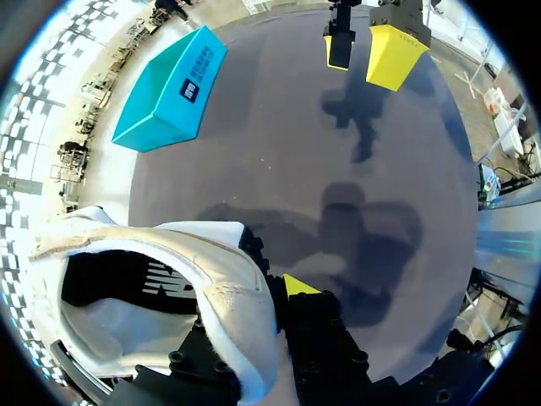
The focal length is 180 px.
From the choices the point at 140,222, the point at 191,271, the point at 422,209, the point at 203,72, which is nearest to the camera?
the point at 191,271

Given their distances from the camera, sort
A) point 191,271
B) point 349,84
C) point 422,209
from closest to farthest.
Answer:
1. point 191,271
2. point 422,209
3. point 349,84

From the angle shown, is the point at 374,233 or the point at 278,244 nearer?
the point at 374,233

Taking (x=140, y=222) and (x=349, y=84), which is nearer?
(x=349, y=84)

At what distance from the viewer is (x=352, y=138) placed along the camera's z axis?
27.2 centimetres

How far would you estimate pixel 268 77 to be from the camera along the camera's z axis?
34.5cm

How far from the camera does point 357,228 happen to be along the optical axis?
259 mm

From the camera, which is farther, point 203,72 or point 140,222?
point 140,222

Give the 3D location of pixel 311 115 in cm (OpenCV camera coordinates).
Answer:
(8.0, -17.4, 30.2)

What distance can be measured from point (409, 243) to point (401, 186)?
0.095m

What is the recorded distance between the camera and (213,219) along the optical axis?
13.96 inches

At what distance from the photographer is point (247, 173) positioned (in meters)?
0.337

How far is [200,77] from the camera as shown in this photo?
35.7 centimetres

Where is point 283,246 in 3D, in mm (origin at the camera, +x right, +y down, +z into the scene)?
(24, 67, 299)

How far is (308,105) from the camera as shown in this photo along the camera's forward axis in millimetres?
306

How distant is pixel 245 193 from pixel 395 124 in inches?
12.47

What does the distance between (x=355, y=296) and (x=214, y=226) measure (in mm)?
258

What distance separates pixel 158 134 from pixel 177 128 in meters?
0.076

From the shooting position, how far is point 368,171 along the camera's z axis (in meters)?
0.259

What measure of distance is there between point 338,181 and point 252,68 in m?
0.373

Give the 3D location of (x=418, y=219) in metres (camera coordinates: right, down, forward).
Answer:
(0.248, 0.021, 0.221)

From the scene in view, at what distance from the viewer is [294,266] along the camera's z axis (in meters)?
0.289

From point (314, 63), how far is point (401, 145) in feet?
0.888
